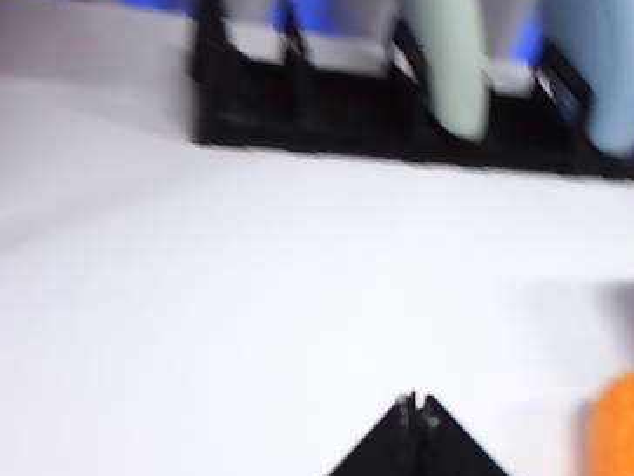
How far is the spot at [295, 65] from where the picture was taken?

627 mm.

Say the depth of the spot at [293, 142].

594 mm.

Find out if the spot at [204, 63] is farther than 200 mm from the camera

Yes.

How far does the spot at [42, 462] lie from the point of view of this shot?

357 mm.

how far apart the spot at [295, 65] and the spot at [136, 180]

168 mm.

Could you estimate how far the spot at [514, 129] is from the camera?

662 mm.

